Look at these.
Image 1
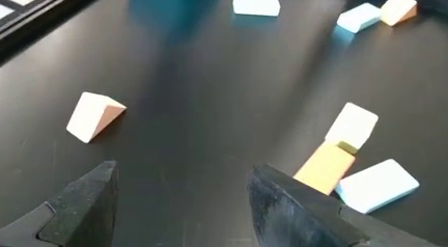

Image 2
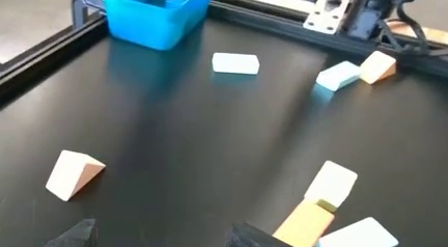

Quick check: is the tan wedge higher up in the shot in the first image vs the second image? yes
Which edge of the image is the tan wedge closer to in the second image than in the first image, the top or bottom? bottom
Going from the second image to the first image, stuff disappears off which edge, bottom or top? top
